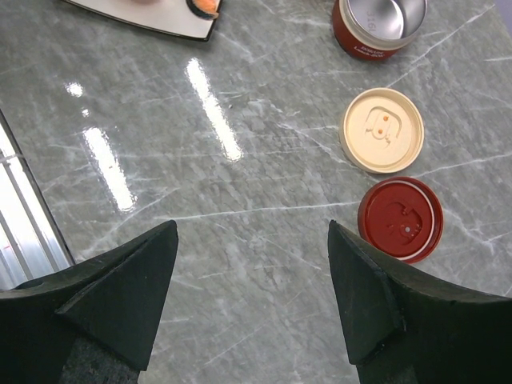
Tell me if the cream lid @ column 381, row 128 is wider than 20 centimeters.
No
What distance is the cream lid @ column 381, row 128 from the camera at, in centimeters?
Roughly 43.8 centimeters
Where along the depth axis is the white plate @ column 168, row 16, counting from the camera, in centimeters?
Roughly 39.7 centimeters
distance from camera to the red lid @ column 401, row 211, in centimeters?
Roughly 43.4 centimeters
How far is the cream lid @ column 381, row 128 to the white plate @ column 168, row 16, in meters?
Roughly 0.319 meters
